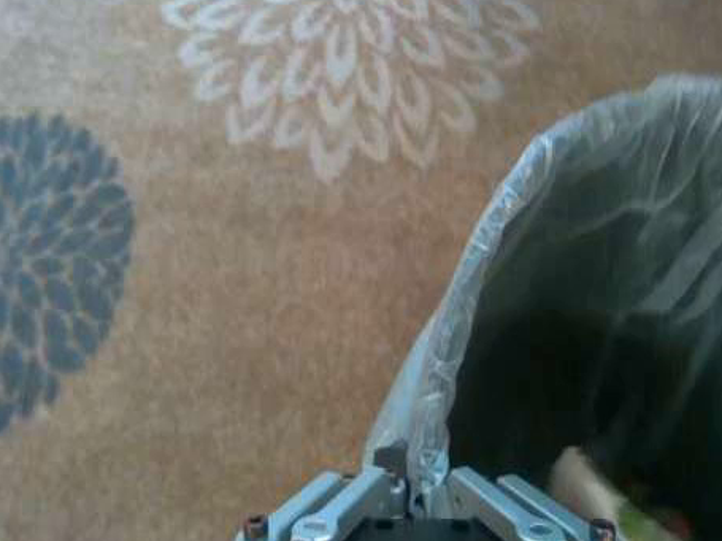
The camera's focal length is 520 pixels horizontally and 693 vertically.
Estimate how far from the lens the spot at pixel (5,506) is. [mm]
The camera is 425 mm from the spot at pixel (5,506).
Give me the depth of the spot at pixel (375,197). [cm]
Close to 52.5 cm.
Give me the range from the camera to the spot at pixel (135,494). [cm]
Somewhere near 42.9 cm.
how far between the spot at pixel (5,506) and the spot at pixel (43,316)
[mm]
About 125 mm.
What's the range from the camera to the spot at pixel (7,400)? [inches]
17.9 in, roughly.
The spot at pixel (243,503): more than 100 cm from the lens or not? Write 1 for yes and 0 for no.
0
